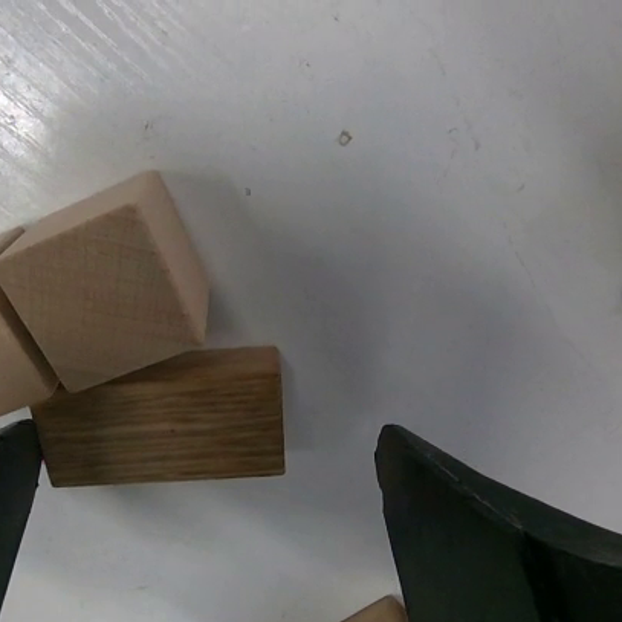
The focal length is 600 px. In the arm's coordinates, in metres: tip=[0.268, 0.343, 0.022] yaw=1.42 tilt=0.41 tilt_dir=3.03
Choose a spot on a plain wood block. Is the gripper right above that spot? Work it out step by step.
Plain wood block: pixel (196, 416)
Spot straight below the gripper: (206, 438)
Error right in the image ≈ -0.002 m
Error up in the image ≈ 0.009 m
Image right, in the arm's axes = (cos(yaw), sin(yaw)) = (cos(1.42), sin(1.42)) = (0.150, 0.989)
Image up, in the arm's axes = (-sin(yaw), cos(yaw)) = (-0.989, 0.150)
Move = error right * image right + error up * image up = -0.002 * (0.150, 0.989) + 0.009 * (-0.989, 0.150) = (-0.009, -0.001) m
Target = tip + move = (0.268, 0.343) + (-0.009, -0.001) = (0.259, 0.342) m
Length of the move = sqrt((-0.009)^2 + (-0.001)^2) = 0.009 m
Lined up (within 0.02 m)? 0.009 < 0.02, so yes
